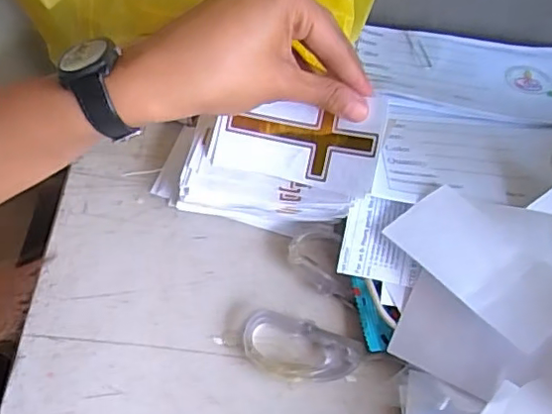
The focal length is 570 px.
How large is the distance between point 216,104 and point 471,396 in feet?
0.67

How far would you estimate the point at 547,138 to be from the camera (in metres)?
0.41

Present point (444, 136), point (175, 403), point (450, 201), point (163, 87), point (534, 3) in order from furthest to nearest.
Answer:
point (534, 3)
point (444, 136)
point (450, 201)
point (175, 403)
point (163, 87)

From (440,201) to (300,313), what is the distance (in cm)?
11.1

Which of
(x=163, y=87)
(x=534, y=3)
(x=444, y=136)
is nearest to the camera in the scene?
(x=163, y=87)

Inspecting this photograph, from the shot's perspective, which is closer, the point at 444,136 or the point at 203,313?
the point at 203,313

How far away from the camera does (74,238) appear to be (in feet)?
1.21

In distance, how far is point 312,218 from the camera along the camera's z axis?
362 mm

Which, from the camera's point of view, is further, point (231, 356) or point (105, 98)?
point (231, 356)

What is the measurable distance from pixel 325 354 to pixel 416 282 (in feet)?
0.22

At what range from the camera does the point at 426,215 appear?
0.35 metres

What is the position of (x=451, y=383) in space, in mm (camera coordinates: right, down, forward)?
(94, 95, 309)

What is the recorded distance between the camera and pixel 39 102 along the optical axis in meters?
0.29

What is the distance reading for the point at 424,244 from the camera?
338mm

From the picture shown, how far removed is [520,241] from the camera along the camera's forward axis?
0.34 meters

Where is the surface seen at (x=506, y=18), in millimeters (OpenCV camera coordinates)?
(186, -152, 463)

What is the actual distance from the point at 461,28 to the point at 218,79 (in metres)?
0.27

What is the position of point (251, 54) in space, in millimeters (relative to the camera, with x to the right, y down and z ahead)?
(-13, -78, 293)

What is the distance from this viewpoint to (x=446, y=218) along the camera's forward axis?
13.74 inches

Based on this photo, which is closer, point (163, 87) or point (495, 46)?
point (163, 87)

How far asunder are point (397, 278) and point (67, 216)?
0.702 feet

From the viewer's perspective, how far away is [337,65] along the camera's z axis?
33.1 cm

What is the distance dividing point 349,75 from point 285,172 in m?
0.07
